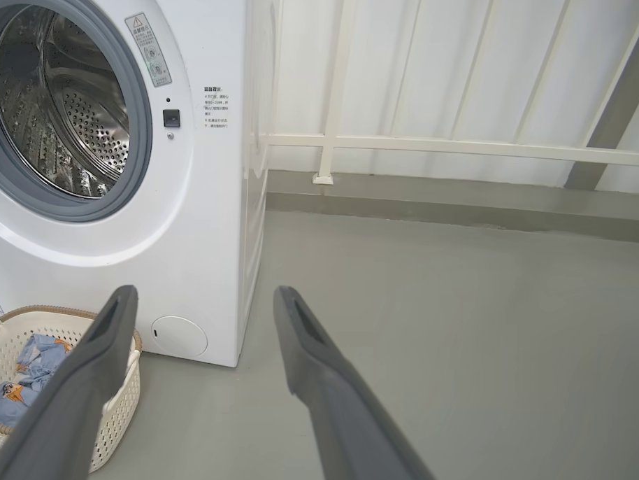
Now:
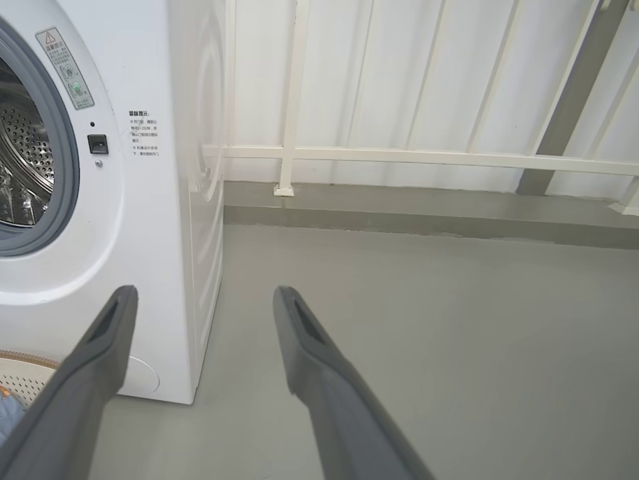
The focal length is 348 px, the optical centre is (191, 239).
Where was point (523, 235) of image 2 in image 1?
[569, 230]
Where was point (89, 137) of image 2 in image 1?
[164, 112]
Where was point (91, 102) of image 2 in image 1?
[169, 80]
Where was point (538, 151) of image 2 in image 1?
[589, 144]
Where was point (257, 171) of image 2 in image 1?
[296, 159]
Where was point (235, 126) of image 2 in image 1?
[277, 114]
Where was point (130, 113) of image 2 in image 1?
[205, 89]
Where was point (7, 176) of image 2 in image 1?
[67, 156]
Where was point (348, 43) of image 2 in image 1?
[395, 32]
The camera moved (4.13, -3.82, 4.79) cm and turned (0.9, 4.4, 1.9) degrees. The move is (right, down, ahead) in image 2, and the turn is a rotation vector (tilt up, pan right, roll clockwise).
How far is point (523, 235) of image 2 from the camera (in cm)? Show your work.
Same point in image 1: (569, 230)
Lens distortion: too large to triangulate
Depth by eye ≈ 103.9 cm
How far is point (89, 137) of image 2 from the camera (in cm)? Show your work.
Same point in image 1: (164, 112)
Lens distortion: small
Without the rotation = (164, 112) rotated by (-0.9, -4.4, -1.9) degrees = (133, 118)
Disparity in x = 133 - 89 = 44 px
Pixels from centre = 133 - 191 = -58 px
Depth = (focal length × move right - pixels from centre × move ahead) / disparity = (348 × 4.13 - (-58) × 4.79) / 44 = (1437.24 - (-277.82)) / 44 = 1715.06 / 44 = 39.0 cm
